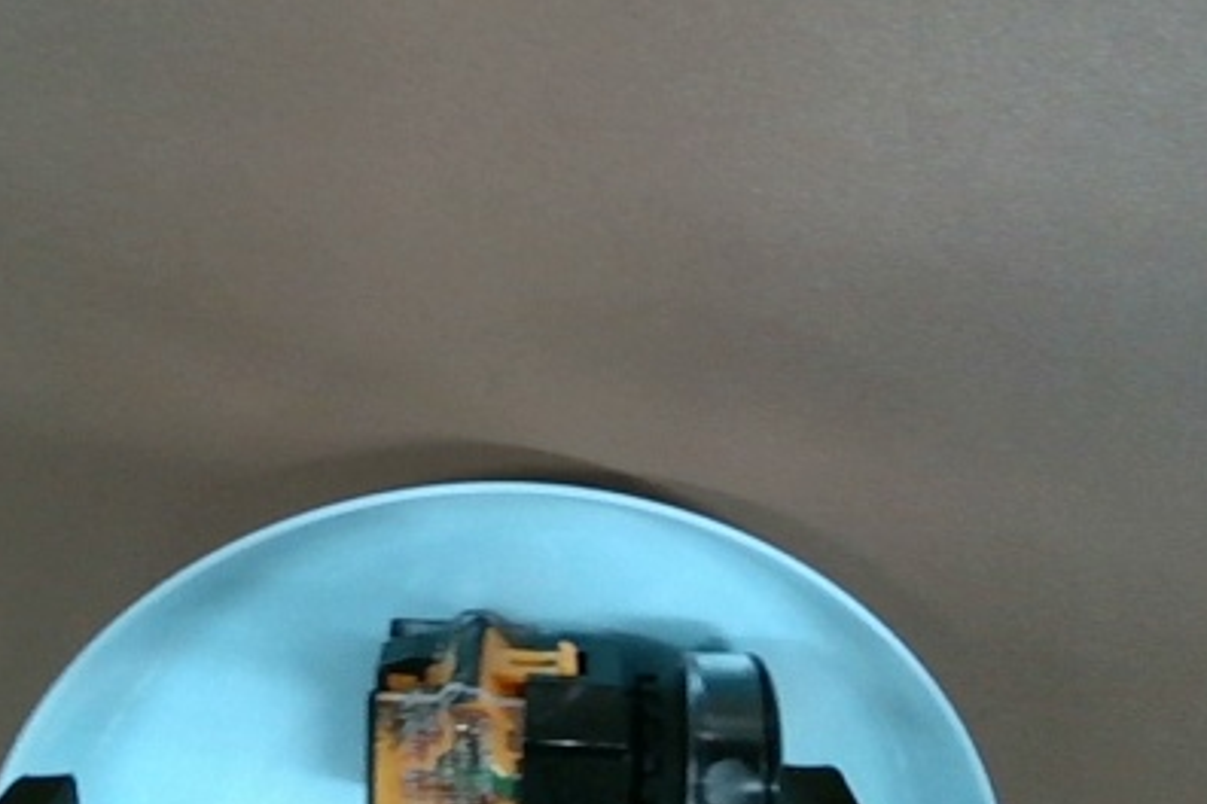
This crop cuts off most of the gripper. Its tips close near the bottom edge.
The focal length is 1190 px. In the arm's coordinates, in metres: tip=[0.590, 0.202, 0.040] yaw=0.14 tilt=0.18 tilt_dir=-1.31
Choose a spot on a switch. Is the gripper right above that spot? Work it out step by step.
Switch: at (568, 778)
Where the gripper would land: (444, 699)
Error right in the picture ≈ 0.019 m
Error up in the picture ≈ -0.013 m
Picture right, in the arm's axes = (cos(yaw), sin(yaw)) = (cos(0.14), sin(0.14)) = (0.990, 0.140)
Picture up, in the arm's axes = (-sin(yaw), cos(yaw)) = (-0.140, 0.990)
Move = error right × picture right + error up × picture up = 0.019 × (0.990, 0.140) + (-0.013) × (-0.140, 0.990) = (0.021, -0.010) m
Target = tip + move = (0.590, 0.202) + (0.021, -0.010) = (0.611, 0.192) m
Length of the move = √(0.021² + (-0.010)²) = 0.023 m
Lined up (within 0.02 m)? 0.023 ≥ 0.02, so no
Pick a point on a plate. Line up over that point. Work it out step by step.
Plate: at (199, 759)
Where the gripper would land: (444, 699)
Error right in the picture ≈ -0.047 m
Error up in the picture ≈ -0.026 m
Picture right, in the arm's axes = (cos(yaw), sin(yaw)) = (cos(0.14), sin(0.14)) = (0.990, 0.140)
Picture up, in the arm's axes = (-sin(yaw), cos(yaw)) = (-0.140, 0.990)
Move = error right × picture right + error up × picture up = -0.047 × (0.990, 0.140) + (-0.026) × (-0.140, 0.990) = (-0.043, -0.032) m
Target = tip + move = (0.590, 0.202) + (-0.043, -0.032) = (0.547, 0.170) m
Length of the move = √((-0.043)² + (-0.032)²) = 0.054 m
Already lined up (within 0.02 m)? 0.054 ≥ 0.02, so no
